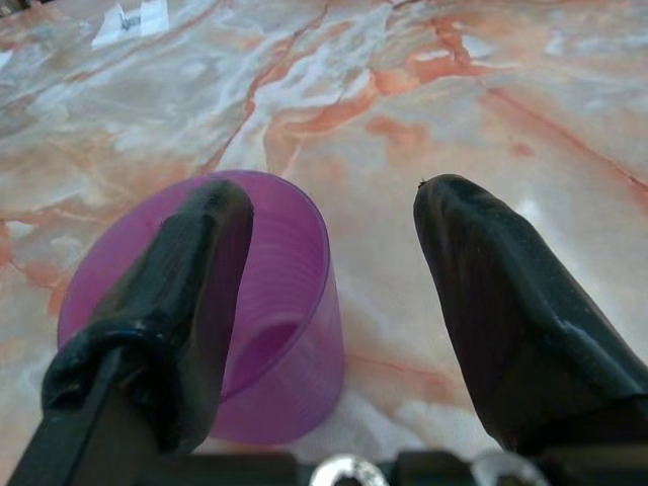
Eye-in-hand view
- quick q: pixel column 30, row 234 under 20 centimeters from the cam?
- No
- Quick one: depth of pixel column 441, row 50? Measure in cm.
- About 30.9 centimeters.
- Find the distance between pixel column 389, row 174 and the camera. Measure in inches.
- It's 9.2 inches away.
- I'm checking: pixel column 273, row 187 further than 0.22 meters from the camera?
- No
